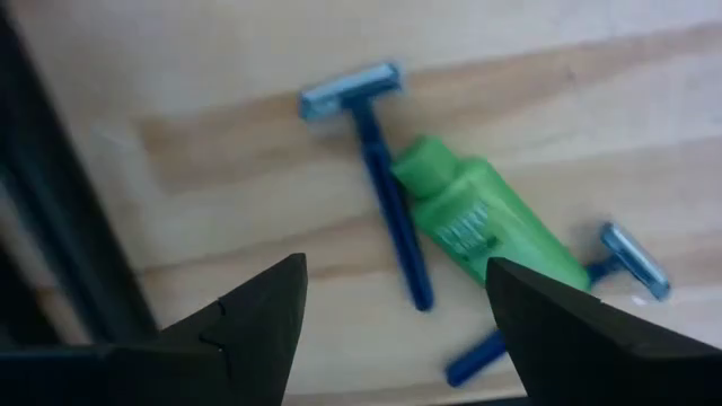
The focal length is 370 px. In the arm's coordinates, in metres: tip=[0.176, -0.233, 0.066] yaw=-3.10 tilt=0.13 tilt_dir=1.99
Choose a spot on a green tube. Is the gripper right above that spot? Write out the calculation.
Green tube: pixel (480, 226)
Where the gripper would land: (380, 188)
Offset right in the picture ~ 0.041 m
Offset up in the picture ~ -0.011 m
Picture right, in the arm's axes = (cos(yaw), sin(yaw)) = (cos(-3.10), sin(-3.10)) = (-0.999, -0.042)
Picture up, in the arm's axes = (-sin(yaw), cos(yaw)) = (0.042, -0.999)
Move = offset right * picture right + offset up * picture up = 0.041 * (-0.999, -0.042) + (-0.011) * (0.042, -0.999) = (-0.041, 0.009) m
Target = tip + move = (0.176, -0.233) + (-0.041, 0.009) = (0.135, -0.224) m
Distance to move = sqrt((-0.041)**2 + 0.009**2) = 0.042 m
Lined up (within 0.02 m)? 0.042 >= 0.02, so no
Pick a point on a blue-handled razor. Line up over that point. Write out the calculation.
Blue-handled razor: pixel (378, 179)
Where the gripper would land: (380, 188)
Offset right in the picture ~ -0.001 m
Offset up in the picture ~ 0.004 m
Picture right, in the arm's axes = (cos(yaw), sin(yaw)) = (cos(-3.10), sin(-3.10)) = (-0.999, -0.042)
Picture up, in the arm's axes = (-sin(yaw), cos(yaw)) = (0.042, -0.999)
Move = offset right * picture right + offset up * picture up = -0.001 * (-0.999, -0.042) + 0.004 * (0.042, -0.999) = (0.001, -0.004) m
Target = tip + move = (0.176, -0.233) + (0.001, -0.004) = (0.177, -0.237) m
Distance to move = sqrt(0.001**2 + (-0.004)**2) = 0.004 m
Lined up before moving (within 0.02 m)? 0.004 < 0.02, so yes
